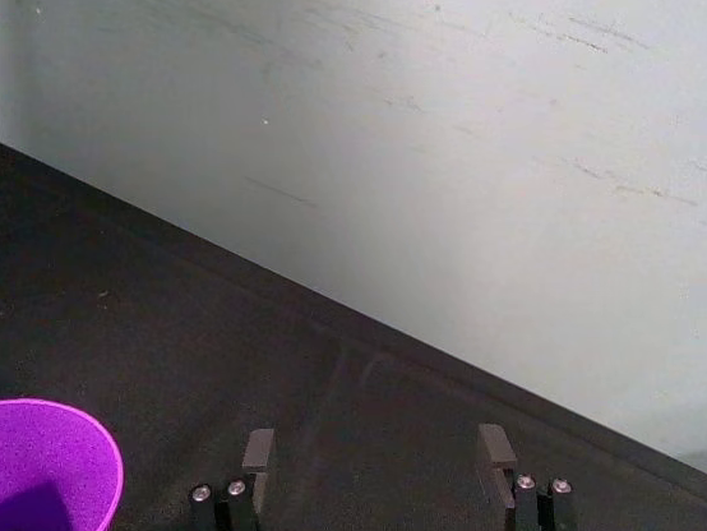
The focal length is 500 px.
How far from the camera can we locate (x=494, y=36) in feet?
1.940

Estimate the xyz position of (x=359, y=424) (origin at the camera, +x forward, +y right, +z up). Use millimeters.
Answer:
(320, 4, -101)

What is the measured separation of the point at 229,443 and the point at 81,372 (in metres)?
0.097

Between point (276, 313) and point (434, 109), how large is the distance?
0.381 meters

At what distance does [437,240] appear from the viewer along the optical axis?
707 mm

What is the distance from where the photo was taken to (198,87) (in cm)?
72.5

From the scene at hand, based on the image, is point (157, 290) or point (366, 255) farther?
point (366, 255)

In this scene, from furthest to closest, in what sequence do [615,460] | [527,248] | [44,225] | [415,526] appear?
[527,248]
[44,225]
[615,460]
[415,526]

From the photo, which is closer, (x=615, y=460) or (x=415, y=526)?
(x=415, y=526)

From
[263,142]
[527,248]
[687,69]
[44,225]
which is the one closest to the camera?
[44,225]

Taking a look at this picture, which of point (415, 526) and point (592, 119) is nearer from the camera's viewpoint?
point (415, 526)

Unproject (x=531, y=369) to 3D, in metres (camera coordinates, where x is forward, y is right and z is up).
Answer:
(0.745, 0.261, -0.153)

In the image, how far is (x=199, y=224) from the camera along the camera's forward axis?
817 millimetres

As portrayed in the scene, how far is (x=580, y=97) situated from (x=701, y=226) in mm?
215

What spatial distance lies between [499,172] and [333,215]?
0.784ft

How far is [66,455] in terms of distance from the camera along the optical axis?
0.568 ft

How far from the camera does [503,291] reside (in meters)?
0.709

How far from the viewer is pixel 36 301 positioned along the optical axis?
321mm

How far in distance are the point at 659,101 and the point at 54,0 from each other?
2.790 ft

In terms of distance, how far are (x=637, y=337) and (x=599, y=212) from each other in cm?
18.7

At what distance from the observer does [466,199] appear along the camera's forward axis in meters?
0.674

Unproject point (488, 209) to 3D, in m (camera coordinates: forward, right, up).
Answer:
(0.671, 0.179, 0.074)

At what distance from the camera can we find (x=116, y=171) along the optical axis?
82.9 centimetres
